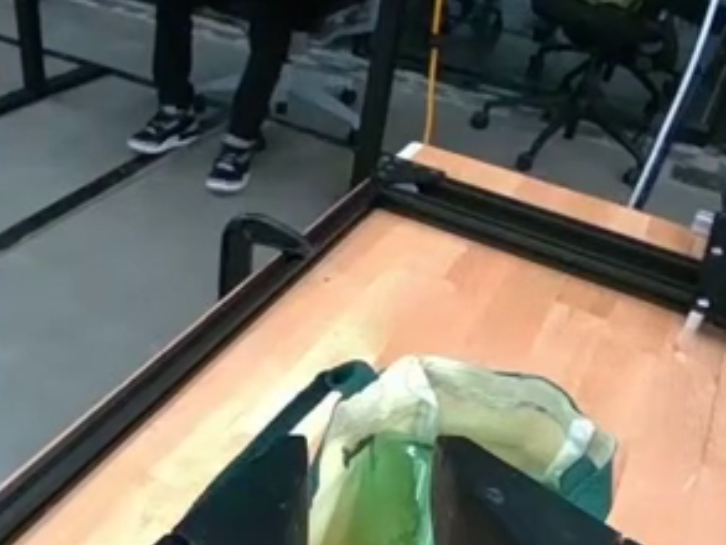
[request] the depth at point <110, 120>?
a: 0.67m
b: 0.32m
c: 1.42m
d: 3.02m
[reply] d
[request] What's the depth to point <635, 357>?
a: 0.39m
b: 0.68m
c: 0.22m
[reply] b
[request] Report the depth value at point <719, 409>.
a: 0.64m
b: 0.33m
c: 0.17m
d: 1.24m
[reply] a
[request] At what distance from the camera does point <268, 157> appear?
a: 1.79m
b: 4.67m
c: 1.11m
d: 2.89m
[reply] d
